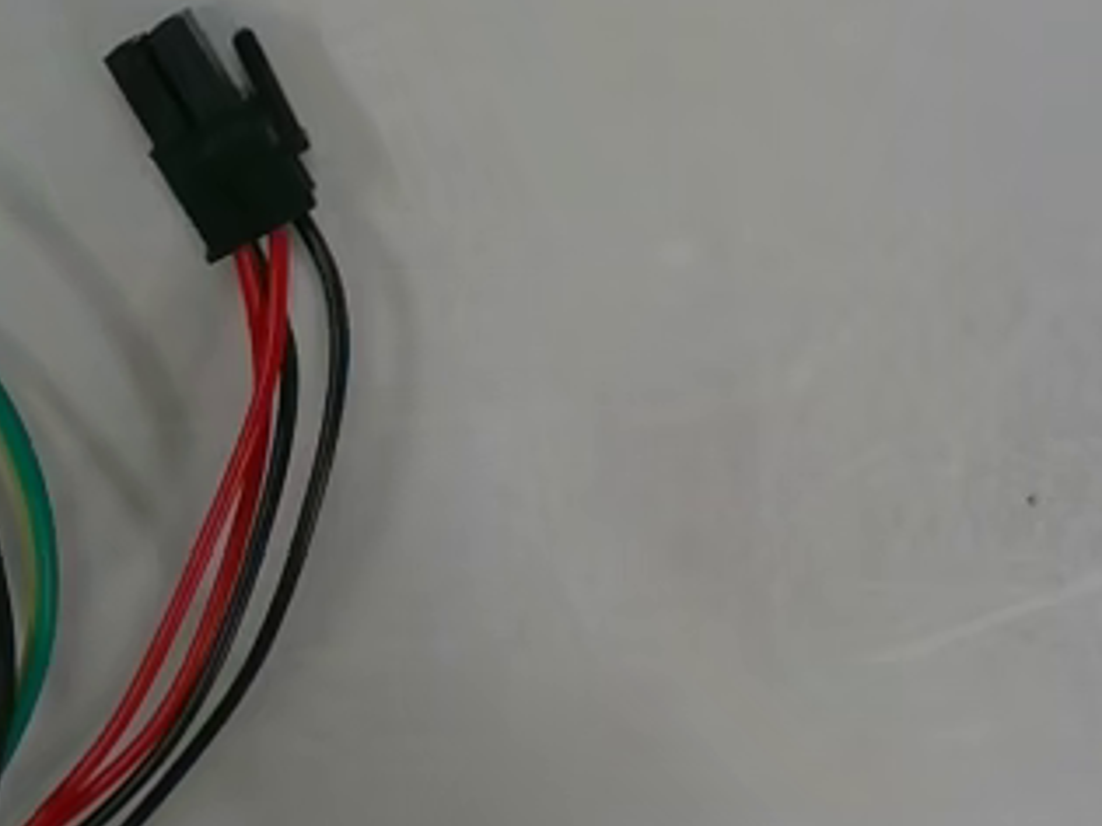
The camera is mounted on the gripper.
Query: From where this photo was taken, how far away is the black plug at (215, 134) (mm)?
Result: 164 millimeters
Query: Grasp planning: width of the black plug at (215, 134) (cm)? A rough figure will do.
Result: 2 centimeters
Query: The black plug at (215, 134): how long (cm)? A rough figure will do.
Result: 3 centimeters
